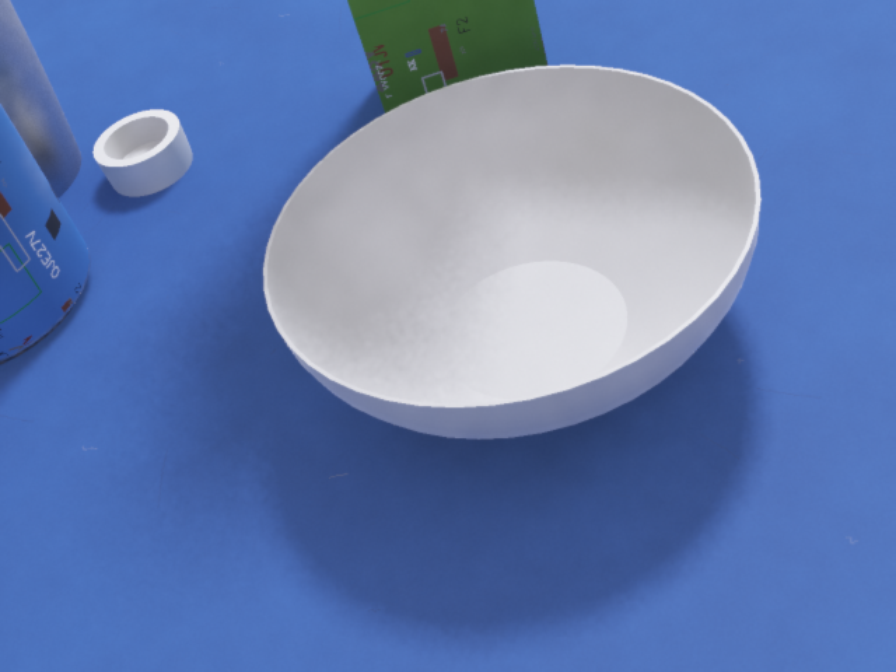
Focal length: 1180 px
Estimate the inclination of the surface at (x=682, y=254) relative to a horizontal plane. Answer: 36 degrees
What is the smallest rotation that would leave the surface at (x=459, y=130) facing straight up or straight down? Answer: 63 degrees
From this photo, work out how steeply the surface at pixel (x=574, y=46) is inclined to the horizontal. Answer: 0 degrees
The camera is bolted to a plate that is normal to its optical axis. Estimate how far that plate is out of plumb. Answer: 44 degrees
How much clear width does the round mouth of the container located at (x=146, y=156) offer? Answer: 25 millimetres
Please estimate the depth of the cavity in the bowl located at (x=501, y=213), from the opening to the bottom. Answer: 43 millimetres
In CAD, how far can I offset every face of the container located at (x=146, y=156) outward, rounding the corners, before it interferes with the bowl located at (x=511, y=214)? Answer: 105 millimetres
